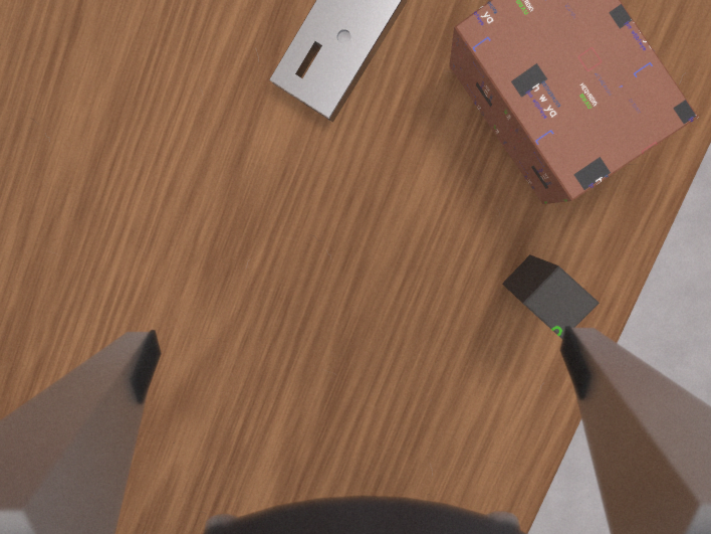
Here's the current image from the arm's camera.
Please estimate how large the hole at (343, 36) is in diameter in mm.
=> ~8mm
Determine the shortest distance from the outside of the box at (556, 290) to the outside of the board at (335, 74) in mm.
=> ~136mm
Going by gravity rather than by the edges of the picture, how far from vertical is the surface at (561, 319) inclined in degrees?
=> ~90 degrees
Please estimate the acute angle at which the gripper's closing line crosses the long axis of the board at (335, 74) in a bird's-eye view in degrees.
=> ~57 degrees
